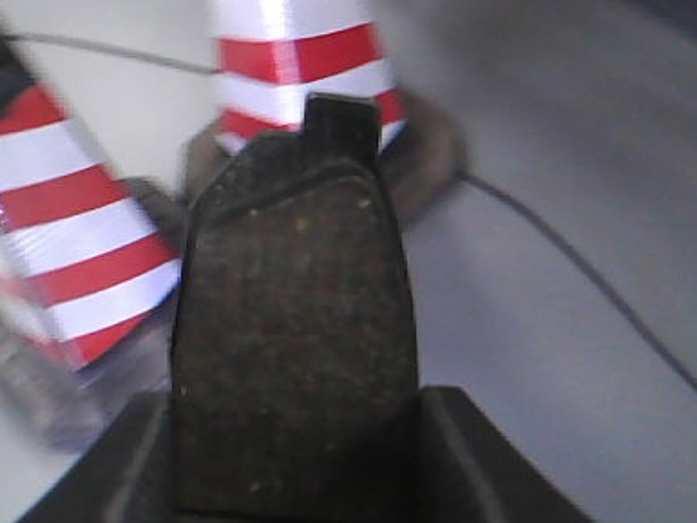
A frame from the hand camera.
From the camera's viewpoint, the closer of the spot at pixel x=692, y=107 and the spot at pixel x=569, y=487 is the spot at pixel x=569, y=487.
